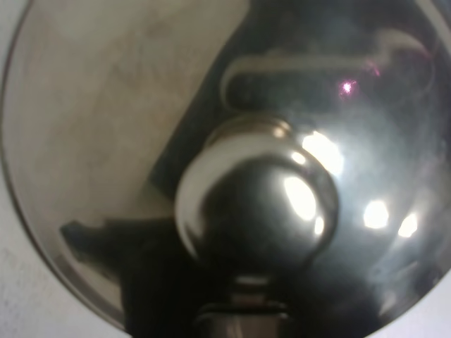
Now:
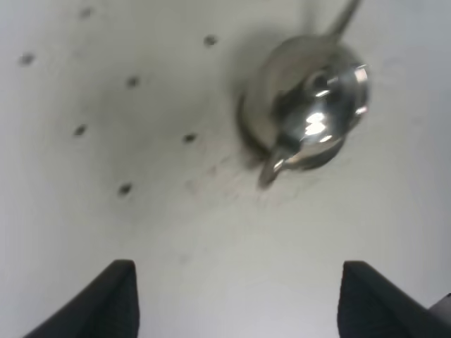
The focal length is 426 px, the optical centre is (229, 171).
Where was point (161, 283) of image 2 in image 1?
out of view
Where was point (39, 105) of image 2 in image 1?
out of view
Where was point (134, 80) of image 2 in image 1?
out of view
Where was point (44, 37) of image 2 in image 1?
out of view
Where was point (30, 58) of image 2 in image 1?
out of view
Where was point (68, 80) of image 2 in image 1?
out of view
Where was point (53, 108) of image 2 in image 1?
out of view
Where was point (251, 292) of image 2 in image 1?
out of view
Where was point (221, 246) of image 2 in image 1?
out of view
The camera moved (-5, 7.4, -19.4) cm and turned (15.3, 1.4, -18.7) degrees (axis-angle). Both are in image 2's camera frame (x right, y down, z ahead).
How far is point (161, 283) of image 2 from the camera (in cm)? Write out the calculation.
In image 1: out of view, so can't triangulate
Depth by eye ≈ 35.5 cm
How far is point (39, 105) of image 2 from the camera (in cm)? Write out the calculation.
In image 1: out of view, so can't triangulate
Depth by eye ≈ 36.4 cm
